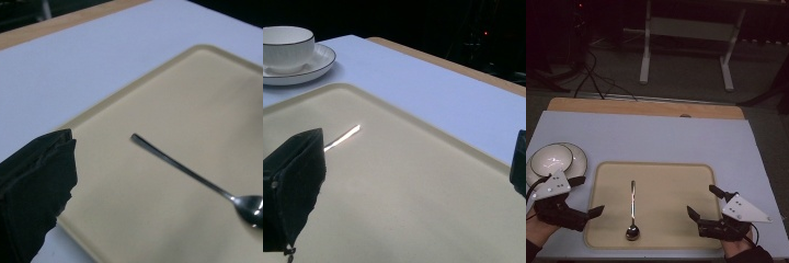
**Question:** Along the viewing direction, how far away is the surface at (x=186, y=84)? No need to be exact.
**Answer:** 14 inches.

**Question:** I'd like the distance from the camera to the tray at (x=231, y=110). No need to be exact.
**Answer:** 13 inches.

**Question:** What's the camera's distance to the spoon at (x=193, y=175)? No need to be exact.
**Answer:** 10 inches.

